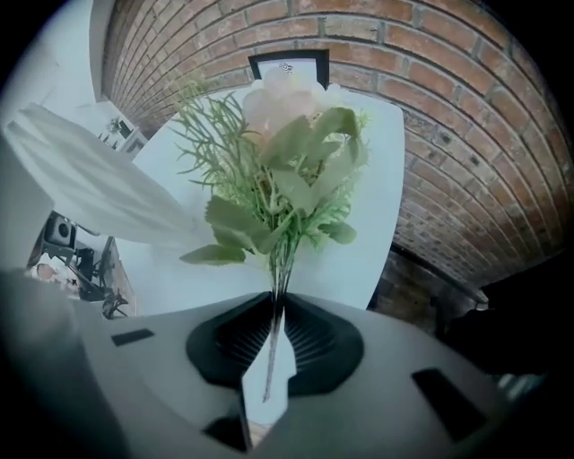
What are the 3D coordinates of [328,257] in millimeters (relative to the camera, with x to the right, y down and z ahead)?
(47, 28, 129)

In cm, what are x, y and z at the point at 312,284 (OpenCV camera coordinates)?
(3.0, 5.4, 12.5)

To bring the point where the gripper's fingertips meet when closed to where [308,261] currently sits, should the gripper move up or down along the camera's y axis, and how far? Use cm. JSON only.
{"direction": "up", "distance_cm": 2.1}

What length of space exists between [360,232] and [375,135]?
17.2cm

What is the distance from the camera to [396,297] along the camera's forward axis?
67.2 cm

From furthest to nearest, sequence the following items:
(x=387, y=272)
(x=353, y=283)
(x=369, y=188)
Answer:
(x=387, y=272) > (x=369, y=188) > (x=353, y=283)

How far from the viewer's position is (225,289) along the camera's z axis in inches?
5.83

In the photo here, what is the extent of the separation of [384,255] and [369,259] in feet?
0.059

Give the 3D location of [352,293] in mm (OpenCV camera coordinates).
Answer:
(68, 62, 115)

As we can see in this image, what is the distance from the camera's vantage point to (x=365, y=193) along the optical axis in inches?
5.55

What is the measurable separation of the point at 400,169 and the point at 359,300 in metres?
0.177

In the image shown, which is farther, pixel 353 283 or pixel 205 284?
pixel 205 284

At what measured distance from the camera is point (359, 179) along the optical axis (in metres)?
0.147

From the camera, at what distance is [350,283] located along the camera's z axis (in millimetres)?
118

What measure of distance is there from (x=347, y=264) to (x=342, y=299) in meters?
0.035

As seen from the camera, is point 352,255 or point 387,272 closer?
point 352,255

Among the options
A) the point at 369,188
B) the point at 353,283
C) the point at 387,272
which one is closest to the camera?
the point at 353,283

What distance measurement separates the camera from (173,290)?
161 millimetres

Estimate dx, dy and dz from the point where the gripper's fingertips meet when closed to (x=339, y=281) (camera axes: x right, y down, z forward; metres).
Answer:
(0.063, -0.003, 0.014)

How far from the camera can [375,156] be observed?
0.154 meters

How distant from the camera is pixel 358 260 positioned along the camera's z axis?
0.122 metres

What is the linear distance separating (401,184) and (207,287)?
280 millimetres

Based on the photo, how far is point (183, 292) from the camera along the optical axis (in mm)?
158

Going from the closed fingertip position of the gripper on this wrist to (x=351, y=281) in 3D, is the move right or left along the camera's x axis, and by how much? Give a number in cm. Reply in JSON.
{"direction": "right", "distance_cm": 7.4}

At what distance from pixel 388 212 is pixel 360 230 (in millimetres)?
45

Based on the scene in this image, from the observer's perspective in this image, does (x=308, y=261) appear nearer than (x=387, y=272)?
Yes

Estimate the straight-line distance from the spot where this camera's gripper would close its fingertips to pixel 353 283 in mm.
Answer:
77
